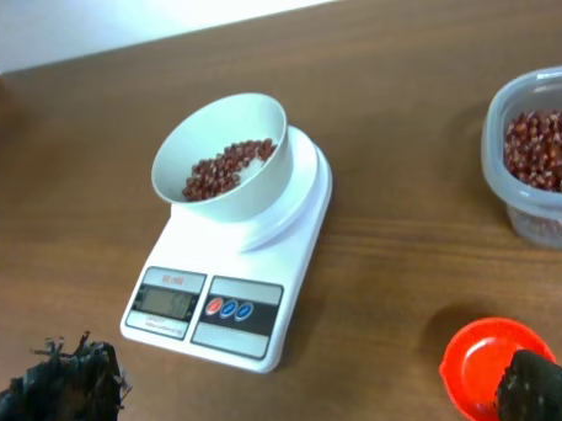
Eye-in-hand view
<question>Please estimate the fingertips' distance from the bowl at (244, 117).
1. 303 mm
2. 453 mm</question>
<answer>1.</answer>
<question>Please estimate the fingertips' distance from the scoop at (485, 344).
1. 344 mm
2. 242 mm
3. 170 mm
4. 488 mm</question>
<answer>3.</answer>
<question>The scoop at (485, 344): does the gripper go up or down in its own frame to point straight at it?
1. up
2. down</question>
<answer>2.</answer>
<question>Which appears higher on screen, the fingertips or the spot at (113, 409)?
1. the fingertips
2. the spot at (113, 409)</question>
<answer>1.</answer>
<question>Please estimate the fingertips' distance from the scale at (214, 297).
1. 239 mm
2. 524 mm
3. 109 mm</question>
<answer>1.</answer>
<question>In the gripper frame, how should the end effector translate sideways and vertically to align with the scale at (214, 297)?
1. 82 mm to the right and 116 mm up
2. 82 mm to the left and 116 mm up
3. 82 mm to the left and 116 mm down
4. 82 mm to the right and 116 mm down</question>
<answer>3.</answer>
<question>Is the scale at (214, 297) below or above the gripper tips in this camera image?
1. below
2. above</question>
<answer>2.</answer>
